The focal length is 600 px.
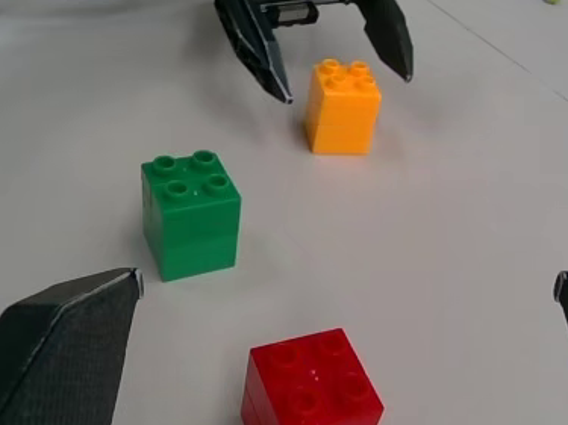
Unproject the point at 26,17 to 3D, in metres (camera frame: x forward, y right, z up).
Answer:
(0.388, -0.160, 0.122)

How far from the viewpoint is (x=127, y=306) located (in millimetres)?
98

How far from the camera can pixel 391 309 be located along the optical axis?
0.805ft

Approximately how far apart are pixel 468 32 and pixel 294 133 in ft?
0.746

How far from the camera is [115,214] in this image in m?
0.268

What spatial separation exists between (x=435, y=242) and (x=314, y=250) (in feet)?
0.196

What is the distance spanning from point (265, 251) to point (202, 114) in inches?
4.18

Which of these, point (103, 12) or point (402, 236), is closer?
point (402, 236)

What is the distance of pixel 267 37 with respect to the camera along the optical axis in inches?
12.16

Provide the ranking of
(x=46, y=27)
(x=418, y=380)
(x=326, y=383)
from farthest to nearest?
(x=46, y=27), (x=418, y=380), (x=326, y=383)

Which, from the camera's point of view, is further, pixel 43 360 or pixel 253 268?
pixel 253 268

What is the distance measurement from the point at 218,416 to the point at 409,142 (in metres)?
0.202

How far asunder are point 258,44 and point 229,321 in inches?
5.87

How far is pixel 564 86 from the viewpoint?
1.407 ft

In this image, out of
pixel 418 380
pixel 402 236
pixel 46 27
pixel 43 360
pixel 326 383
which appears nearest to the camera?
pixel 43 360

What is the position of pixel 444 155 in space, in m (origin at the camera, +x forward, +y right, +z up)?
(0.338, 0.091, 0.033)

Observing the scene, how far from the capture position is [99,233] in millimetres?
258

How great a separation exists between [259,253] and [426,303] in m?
0.074

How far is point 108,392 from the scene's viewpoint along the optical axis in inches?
3.41

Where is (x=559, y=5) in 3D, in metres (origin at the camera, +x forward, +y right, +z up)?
(0.562, 0.261, 0.197)

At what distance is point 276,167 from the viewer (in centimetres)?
30.7

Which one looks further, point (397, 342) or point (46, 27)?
point (46, 27)

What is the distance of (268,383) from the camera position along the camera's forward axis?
0.559ft
